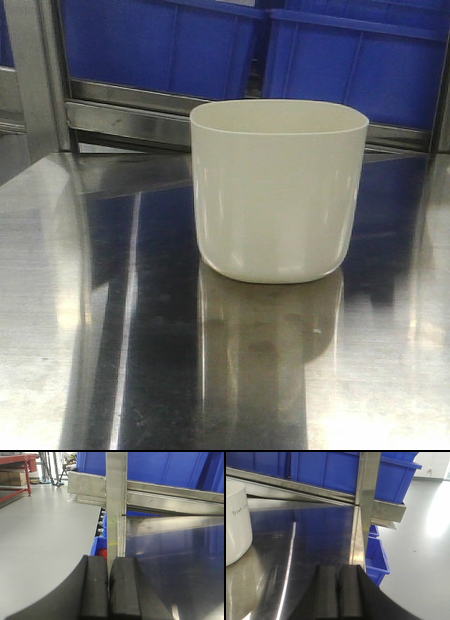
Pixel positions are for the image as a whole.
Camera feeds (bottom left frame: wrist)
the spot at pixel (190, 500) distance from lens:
65.2 cm
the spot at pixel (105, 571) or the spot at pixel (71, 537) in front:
the spot at pixel (105, 571)
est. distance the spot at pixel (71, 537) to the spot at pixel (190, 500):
149.0 cm
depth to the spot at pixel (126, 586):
8.9 cm
